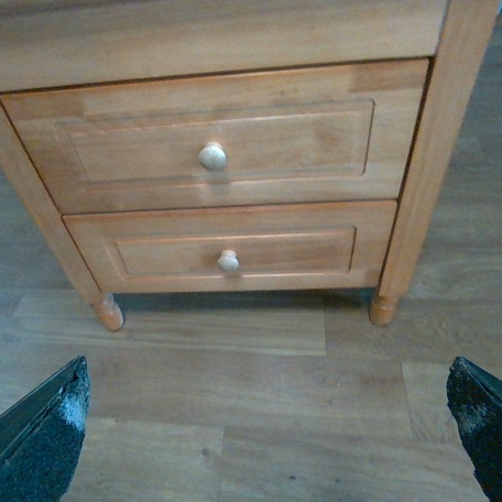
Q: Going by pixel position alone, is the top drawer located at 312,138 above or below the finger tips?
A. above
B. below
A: A
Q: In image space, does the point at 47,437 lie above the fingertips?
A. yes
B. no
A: B
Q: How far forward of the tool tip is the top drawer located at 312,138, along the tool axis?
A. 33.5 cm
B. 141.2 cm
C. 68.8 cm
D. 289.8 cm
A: A
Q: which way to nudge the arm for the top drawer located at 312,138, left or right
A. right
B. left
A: A
